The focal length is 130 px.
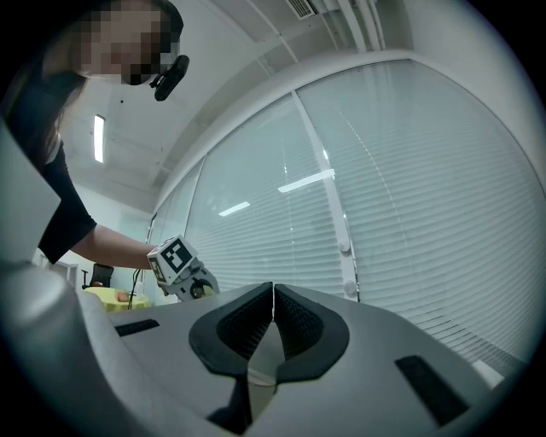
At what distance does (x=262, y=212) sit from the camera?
1.798 feet

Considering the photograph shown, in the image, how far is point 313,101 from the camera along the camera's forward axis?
25.21 inches

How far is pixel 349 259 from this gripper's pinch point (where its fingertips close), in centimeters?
30.7

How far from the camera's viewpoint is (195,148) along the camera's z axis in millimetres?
1804

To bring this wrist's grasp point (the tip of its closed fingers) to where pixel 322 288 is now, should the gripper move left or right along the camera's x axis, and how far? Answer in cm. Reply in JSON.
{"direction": "right", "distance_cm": 14.5}

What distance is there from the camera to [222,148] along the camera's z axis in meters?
1.096

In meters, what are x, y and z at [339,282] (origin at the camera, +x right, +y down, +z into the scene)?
(0.182, 0.179, 0.312)

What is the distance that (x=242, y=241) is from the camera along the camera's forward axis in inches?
21.83

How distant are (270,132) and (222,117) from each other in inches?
63.49

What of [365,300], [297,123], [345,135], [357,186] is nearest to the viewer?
[365,300]

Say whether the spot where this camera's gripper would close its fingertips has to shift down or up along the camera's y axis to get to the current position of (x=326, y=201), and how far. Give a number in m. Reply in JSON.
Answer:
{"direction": "up", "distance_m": 0.108}

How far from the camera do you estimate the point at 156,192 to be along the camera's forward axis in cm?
312.1

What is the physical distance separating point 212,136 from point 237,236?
163.6 centimetres

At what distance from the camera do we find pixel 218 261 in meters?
0.599

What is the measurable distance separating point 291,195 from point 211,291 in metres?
0.411

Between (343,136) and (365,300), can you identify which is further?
(343,136)

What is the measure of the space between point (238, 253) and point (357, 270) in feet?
1.491

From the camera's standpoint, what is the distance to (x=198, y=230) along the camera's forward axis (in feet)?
2.677

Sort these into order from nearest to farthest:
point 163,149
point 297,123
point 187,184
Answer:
point 297,123, point 187,184, point 163,149

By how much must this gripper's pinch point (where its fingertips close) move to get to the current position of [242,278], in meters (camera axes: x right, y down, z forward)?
(-0.120, 0.196, 0.383)

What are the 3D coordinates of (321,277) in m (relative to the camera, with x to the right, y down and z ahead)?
(0.137, 0.176, 0.343)

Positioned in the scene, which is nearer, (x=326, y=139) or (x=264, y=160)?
(x=326, y=139)

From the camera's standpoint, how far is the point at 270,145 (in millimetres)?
688

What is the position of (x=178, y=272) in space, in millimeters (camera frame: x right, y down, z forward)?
(-196, 114, 219)

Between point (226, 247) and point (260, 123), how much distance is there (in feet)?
3.023

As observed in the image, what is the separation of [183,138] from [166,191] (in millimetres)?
1166

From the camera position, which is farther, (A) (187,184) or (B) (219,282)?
(A) (187,184)
